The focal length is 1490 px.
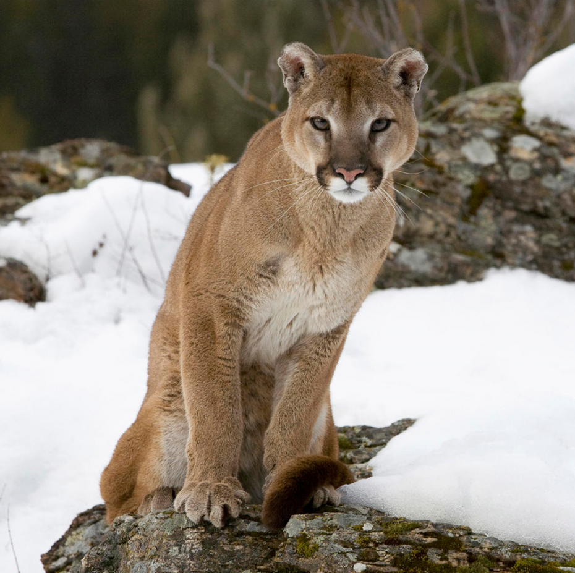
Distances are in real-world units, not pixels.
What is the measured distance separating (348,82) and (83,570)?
2427mm

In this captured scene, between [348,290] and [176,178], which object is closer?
[348,290]

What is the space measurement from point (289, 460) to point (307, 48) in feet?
6.22

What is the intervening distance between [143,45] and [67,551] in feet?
125

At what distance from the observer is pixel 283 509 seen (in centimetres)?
574

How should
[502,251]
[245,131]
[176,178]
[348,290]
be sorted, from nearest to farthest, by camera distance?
[348,290] < [502,251] < [176,178] < [245,131]

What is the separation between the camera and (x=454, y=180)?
13.3m

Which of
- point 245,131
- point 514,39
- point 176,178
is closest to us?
point 176,178

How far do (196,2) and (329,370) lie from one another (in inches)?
1499

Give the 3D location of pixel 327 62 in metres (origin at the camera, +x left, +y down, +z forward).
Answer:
(-0.19, -1.05, 6.98)

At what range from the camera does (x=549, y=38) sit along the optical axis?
63.3 feet

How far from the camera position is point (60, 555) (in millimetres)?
7773

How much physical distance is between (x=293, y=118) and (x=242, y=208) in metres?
0.48

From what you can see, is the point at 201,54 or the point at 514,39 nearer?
the point at 514,39

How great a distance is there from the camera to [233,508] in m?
6.13

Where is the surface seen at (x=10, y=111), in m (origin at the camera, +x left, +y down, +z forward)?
(7.77, -4.92, 41.87)

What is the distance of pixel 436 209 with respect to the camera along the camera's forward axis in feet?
43.2

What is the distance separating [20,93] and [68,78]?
4.68 feet

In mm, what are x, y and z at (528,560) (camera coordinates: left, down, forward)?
(-824, 937, 5098)

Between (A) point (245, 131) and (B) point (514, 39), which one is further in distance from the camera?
(A) point (245, 131)

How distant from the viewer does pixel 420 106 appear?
1836 cm

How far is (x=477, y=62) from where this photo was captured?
27516 millimetres

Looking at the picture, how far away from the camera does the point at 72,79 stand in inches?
1687
